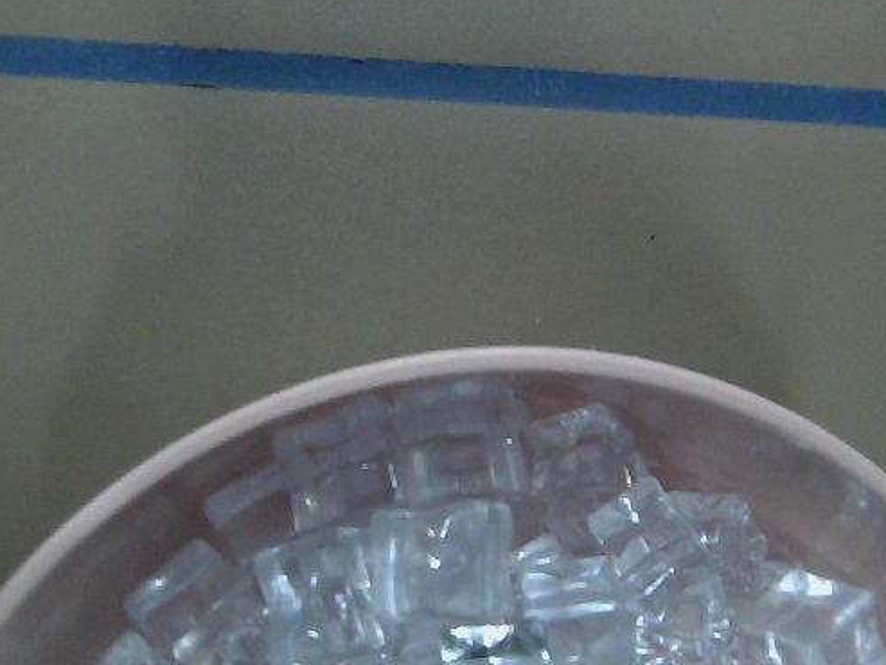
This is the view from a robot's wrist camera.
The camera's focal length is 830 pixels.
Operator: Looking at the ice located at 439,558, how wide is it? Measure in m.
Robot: Close to 0.028 metres.
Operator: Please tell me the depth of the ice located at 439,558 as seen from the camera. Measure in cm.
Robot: Roughly 16.5 centimetres from the viewpoint.
